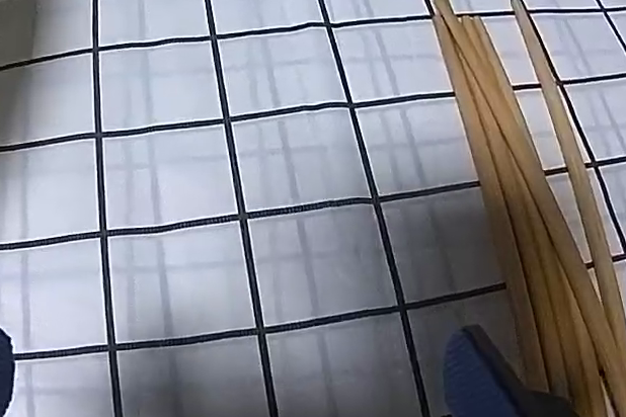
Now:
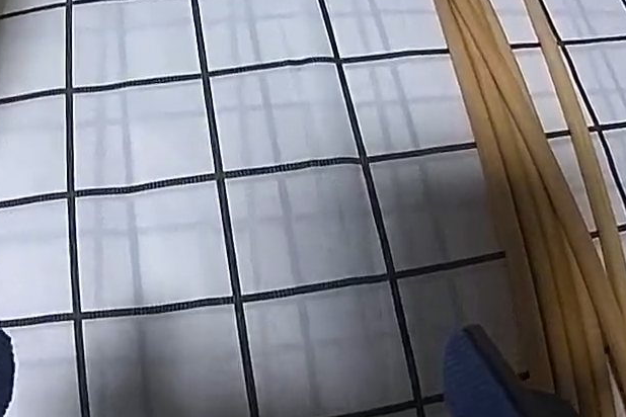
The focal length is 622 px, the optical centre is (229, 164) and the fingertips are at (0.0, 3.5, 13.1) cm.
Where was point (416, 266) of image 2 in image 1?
[425, 298]
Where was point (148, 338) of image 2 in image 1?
[178, 367]
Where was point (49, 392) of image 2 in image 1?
out of view
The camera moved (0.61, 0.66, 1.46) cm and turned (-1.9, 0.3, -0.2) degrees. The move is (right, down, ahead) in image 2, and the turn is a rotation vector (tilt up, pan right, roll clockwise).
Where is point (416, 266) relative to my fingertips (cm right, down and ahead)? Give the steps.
Same point in image 1: (425, 298)
Lens distortion: too large to triangulate
Estimated depth ≈ 18.1 cm
Right of the camera ≈ 5.7 cm
Down from the camera ≈ 3.1 cm
From the fingertips = (right, down, depth) − fingertips = (5.7, 3.1, 18.1) − (0.0, 3.5, 13.1) = (5.7, -0.4, 5.0) cm
Would the fingertips close on that exact spot? no
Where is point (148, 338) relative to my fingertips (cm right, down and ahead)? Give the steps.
Same point in image 1: (178, 367)
Lens distortion: small
Corrected for the turn = (178, 367) rotated by (1.9, -0.3, 0.2) degrees = (175, 344)
Shift in x = 175 − 148 = 27 px
Pixels from centre = 175 − 229 = -54 px
Depth = (focal length × move right − pixels from centre × move ahead) / shift = (622 × 0.61 − (-54) × 1.46) / 27 = (379.42 − (-78.84)) / 27 = 458.26 / 27 = 17.0 cm
Right of the camera ≈ -2.3 cm
Down from the camera ≈ 4.9 cm
From the fingertips = (right, down, depth) − fingertips = (-2.3, 4.9, 17.0) − (0.0, 3.5, 13.1) = (-2.3, 1.4, 3.9) cm
Would the fingertips close on that exact spot? no
